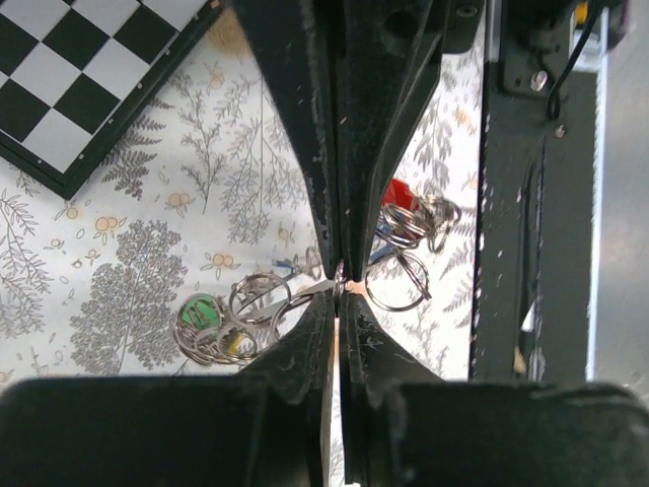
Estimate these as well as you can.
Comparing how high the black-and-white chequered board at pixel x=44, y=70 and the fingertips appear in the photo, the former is higher.
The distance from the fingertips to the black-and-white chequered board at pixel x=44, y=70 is 329 mm.
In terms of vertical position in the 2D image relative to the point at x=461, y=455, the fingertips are further up.
